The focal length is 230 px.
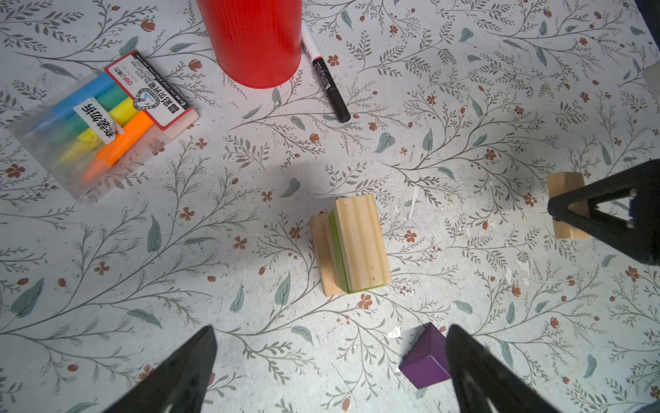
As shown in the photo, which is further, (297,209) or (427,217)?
(427,217)

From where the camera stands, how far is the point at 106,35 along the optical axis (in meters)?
0.273

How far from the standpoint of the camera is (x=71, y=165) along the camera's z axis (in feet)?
0.733

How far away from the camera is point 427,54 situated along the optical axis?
338mm

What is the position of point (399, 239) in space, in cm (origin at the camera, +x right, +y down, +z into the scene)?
(8.1, 3.6, 27.4)

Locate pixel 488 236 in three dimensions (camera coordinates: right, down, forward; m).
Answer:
(0.199, 0.035, 0.291)

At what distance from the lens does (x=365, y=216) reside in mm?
165

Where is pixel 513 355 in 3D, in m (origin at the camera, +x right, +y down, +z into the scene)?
(0.209, 0.159, 0.265)

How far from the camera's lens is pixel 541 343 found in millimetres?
272

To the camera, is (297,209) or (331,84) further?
(331,84)

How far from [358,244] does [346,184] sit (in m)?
0.129

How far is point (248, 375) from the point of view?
224 millimetres

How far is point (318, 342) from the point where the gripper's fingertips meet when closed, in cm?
16.5

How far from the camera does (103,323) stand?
0.708ft

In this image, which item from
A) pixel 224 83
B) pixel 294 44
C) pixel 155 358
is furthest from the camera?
pixel 224 83

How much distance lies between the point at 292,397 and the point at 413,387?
0.125 metres

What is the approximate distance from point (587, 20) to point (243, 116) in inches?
23.68

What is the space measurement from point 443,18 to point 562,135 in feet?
0.794

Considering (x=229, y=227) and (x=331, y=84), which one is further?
(x=331, y=84)

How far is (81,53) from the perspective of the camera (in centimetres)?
26.5

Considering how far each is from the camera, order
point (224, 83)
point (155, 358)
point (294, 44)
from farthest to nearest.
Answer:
point (224, 83), point (294, 44), point (155, 358)

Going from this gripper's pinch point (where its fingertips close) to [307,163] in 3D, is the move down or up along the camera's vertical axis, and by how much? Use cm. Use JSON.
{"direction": "up", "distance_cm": 9.9}

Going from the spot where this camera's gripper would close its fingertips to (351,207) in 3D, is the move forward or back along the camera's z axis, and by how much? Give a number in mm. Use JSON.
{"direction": "forward", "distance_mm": 71}

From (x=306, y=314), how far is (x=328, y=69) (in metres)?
0.285

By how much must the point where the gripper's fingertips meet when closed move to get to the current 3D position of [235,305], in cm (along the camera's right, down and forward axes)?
(-9.6, 4.2, 14.1)

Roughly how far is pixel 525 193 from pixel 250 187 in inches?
14.02

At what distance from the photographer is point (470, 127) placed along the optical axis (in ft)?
1.056
